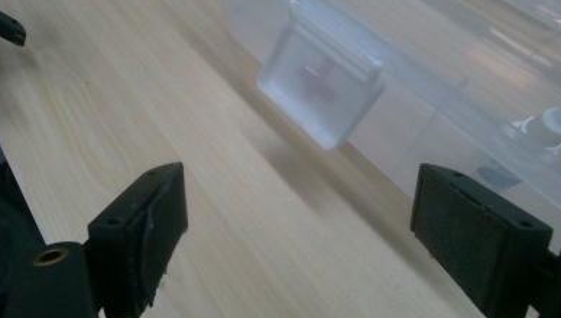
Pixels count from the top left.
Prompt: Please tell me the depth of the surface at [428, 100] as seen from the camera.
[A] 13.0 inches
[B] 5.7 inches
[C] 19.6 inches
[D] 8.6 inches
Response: B

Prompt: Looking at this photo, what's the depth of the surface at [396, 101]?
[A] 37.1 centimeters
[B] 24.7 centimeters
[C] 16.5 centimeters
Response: C

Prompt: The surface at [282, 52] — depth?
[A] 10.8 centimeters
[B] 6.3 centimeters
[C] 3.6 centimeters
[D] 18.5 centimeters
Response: D

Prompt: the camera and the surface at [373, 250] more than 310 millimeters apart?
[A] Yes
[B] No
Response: B

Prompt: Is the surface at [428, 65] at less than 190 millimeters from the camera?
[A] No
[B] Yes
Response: A

